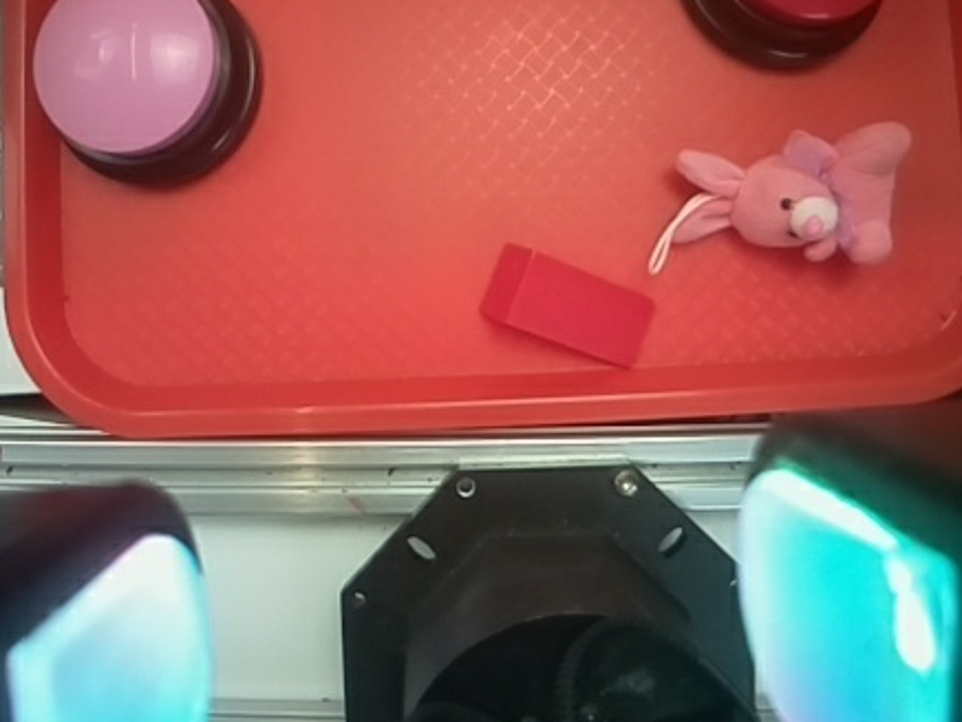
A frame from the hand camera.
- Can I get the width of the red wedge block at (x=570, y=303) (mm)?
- 32 millimeters
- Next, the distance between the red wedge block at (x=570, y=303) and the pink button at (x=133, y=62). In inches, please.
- 7.3 inches
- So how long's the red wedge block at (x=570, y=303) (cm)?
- 6.5 centimeters
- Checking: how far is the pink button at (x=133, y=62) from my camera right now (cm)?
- 25.9 centimeters
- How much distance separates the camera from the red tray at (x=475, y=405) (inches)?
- 11.0 inches
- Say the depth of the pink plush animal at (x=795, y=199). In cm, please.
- 26.6 centimeters
